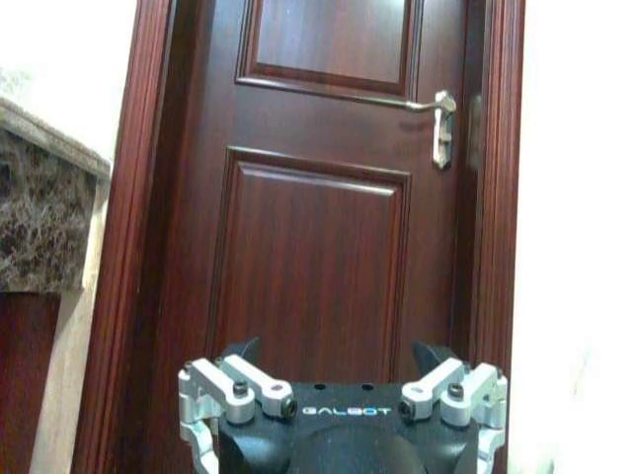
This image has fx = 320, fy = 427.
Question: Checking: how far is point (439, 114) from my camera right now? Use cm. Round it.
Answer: 76 cm

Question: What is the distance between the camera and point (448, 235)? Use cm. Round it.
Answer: 75 cm

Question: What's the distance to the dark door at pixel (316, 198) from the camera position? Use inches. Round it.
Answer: 30 in

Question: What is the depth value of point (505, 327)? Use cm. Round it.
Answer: 61 cm

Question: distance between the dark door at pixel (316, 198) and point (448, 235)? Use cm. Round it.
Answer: 32 cm

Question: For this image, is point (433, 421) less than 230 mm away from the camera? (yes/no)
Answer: yes

